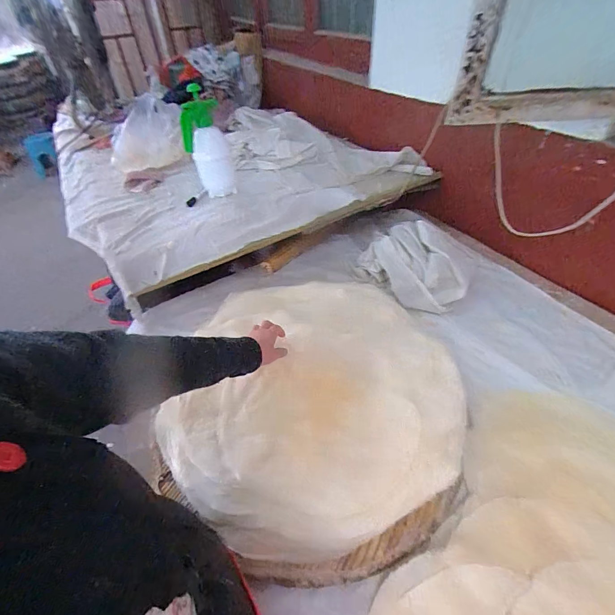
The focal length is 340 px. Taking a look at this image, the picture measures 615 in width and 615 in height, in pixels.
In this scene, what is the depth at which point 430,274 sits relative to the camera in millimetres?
879

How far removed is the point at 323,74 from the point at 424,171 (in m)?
0.74

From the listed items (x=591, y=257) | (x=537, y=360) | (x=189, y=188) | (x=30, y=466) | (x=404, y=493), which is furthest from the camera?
(x=189, y=188)

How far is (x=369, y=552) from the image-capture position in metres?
0.51

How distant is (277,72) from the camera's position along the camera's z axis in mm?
1666

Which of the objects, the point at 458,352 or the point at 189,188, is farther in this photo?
the point at 189,188

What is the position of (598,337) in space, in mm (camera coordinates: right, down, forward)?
(661, 68, 767)

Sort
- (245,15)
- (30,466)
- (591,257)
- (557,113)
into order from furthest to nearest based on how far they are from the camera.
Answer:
(245,15)
(591,257)
(557,113)
(30,466)

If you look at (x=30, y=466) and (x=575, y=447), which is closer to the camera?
(x=30, y=466)

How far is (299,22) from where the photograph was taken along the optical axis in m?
1.28

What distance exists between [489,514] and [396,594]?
18.9 cm

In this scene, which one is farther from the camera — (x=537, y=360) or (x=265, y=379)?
(x=537, y=360)

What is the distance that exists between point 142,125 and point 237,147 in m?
0.33

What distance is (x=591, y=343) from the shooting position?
29.86 inches

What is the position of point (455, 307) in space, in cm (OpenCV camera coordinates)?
(37.9, 0.1, 86.6)

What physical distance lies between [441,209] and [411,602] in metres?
1.03

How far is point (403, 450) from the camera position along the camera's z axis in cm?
56.5

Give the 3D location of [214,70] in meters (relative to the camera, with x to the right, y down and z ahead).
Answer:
(-0.437, -1.108, 1.583)

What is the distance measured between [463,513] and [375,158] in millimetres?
1042

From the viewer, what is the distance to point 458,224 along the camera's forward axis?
1.11 meters

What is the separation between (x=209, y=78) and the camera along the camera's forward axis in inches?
63.65

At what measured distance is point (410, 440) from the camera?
0.57m

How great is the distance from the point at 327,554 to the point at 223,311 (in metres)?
0.54
